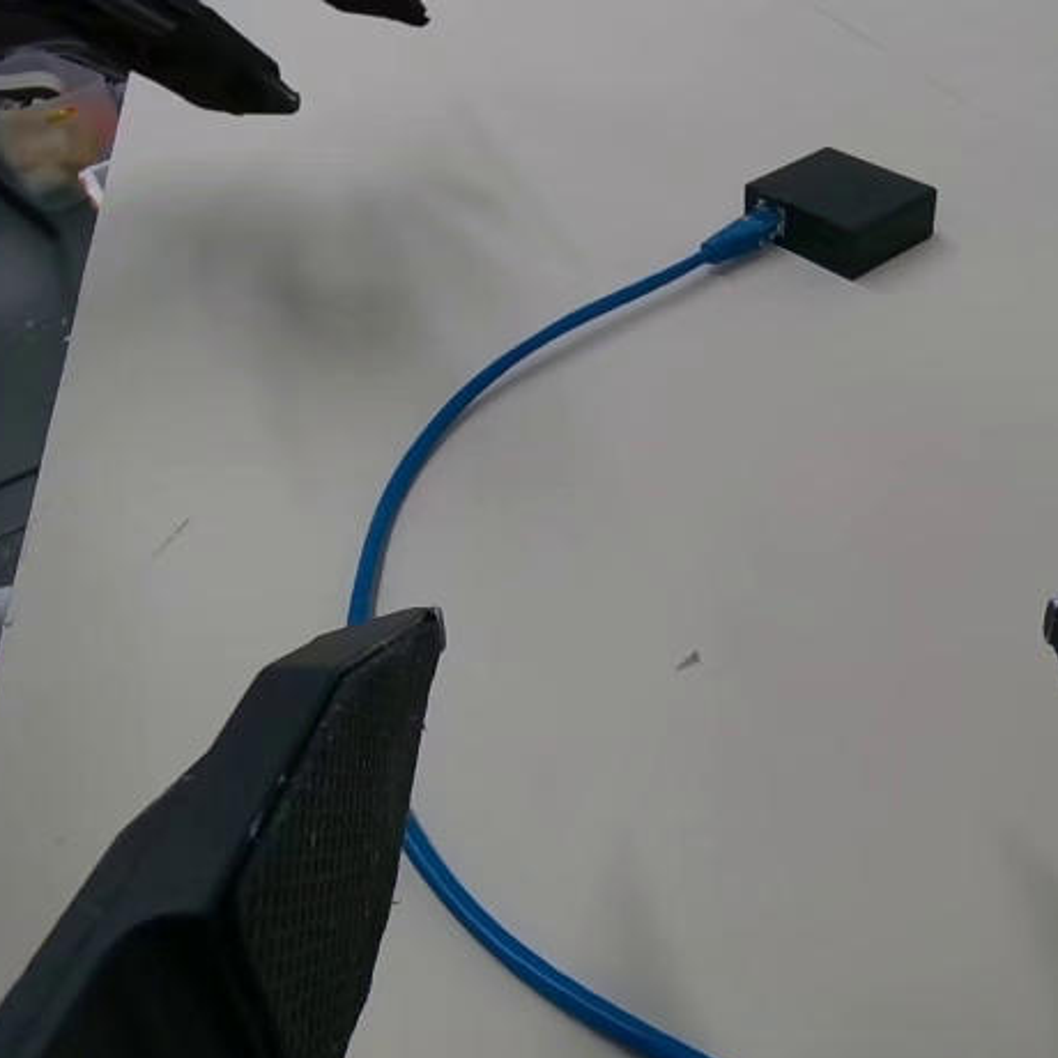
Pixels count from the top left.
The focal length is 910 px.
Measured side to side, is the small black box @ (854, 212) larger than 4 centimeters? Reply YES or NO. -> YES
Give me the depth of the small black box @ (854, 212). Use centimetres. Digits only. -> 30.4
